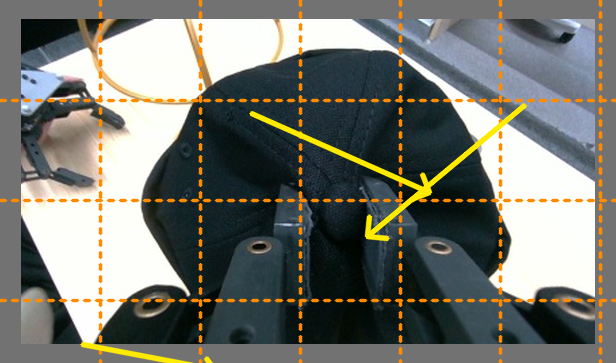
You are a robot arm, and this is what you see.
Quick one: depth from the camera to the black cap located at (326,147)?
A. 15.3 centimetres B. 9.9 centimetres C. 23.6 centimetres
B.
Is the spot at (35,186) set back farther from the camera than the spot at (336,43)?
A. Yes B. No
B.
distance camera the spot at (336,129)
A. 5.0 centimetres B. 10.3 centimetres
B.
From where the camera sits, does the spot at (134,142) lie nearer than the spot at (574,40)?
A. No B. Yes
B.
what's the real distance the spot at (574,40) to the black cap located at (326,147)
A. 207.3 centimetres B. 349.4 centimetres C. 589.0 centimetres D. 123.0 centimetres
A.
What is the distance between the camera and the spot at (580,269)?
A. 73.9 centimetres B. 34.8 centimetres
B.
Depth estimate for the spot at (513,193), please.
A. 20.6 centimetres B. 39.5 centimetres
B.
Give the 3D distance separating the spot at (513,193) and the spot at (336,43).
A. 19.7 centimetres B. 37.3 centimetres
B.
